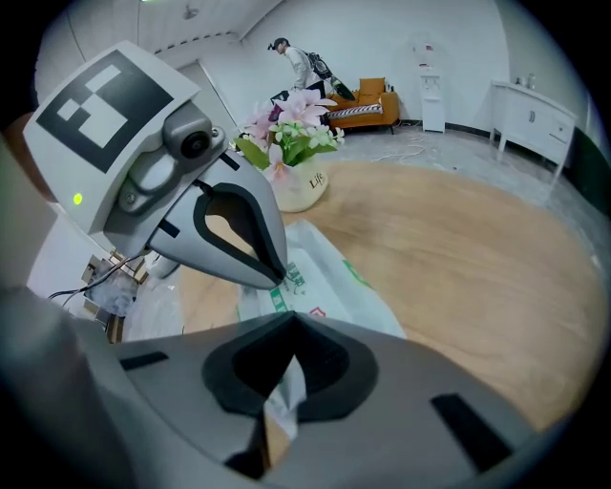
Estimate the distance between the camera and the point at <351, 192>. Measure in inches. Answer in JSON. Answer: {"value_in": 9.5}
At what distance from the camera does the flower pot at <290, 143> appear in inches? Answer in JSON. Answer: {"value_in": 6.6}
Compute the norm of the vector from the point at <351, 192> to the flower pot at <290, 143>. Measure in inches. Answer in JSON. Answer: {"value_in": 5.4}
